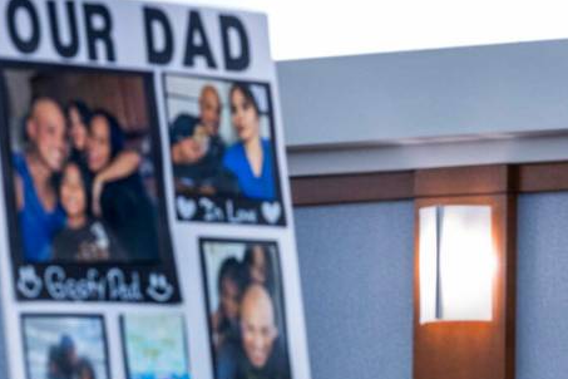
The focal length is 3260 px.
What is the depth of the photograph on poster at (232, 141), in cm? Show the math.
Edge pixels: (224, 81), (224, 223)
Physical size ≈ 17.5 cm
Apparent size = 223 - 81 = 142 px
Distance = focal length · physical size / apparent size = 3260 · 17.5 / 142 = 401.8 cm
